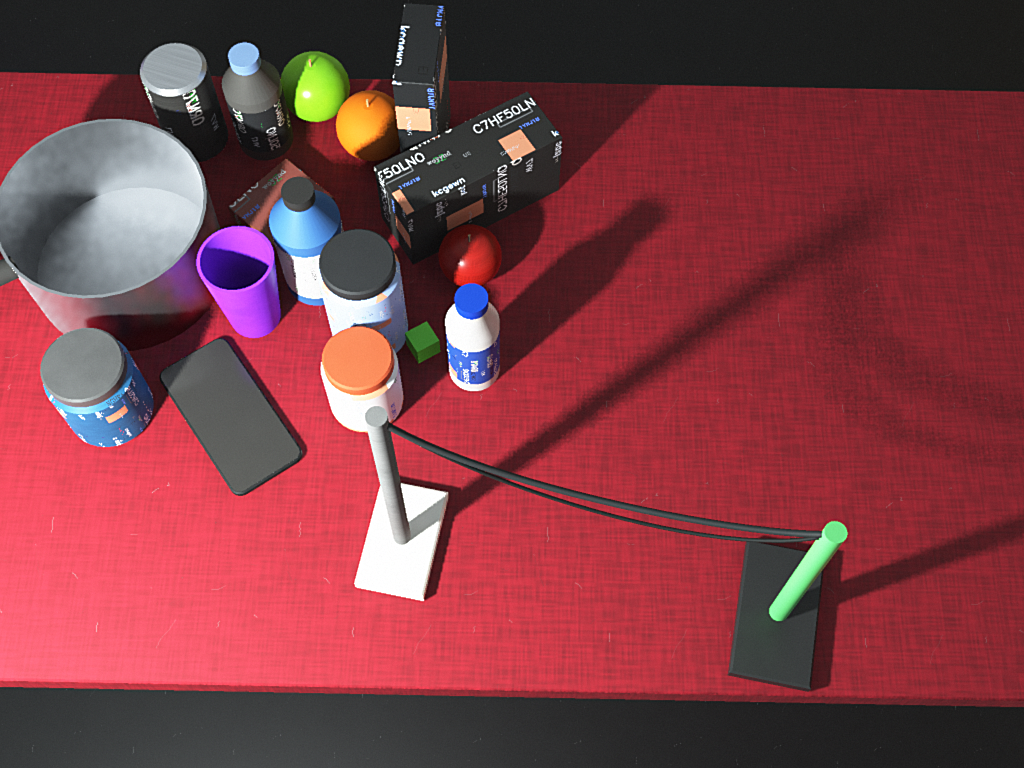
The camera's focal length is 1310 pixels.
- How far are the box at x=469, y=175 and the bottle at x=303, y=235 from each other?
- Approximately 0.18 m.
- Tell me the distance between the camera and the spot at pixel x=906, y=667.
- Approximately 1.17 m.
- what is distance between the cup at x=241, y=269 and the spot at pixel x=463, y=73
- Approximately 1.35 m.
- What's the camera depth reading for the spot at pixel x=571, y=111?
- Approximately 1.43 m.
